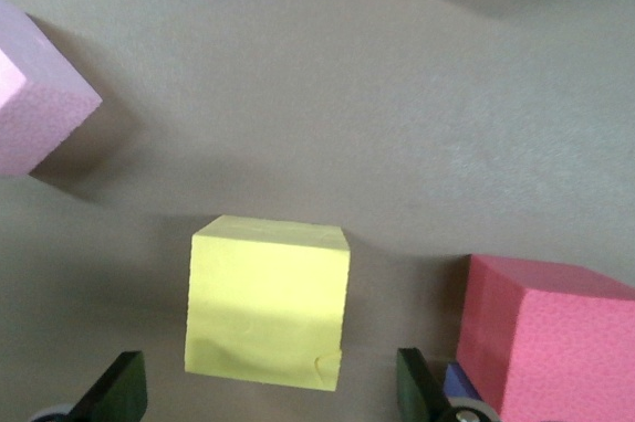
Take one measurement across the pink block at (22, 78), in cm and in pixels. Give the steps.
Actual span: about 8.2 cm
Opposite edges: (22, 11), (22, 173)
Apparent span = 173 - 11 = 162 px
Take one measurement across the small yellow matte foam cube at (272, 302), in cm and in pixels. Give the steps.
Actual span: about 6.3 cm
Opposite edges: (189, 294), (343, 309)
Apparent span = sqrt((343 - 189)^2 + (309 - 294)^2) = 155 px
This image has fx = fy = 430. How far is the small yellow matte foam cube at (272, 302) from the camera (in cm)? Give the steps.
Depth = focal length * actual span / apparent span = 430 * 6.3 / 155 = 17.5 cm
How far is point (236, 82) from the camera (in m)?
0.224
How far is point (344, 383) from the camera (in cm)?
23.7
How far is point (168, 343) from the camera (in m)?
0.240
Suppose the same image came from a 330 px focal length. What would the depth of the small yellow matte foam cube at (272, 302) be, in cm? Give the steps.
Depth = focal length * actual span / apparent span = 330 * 6.3 / 155 = 13.4 cm
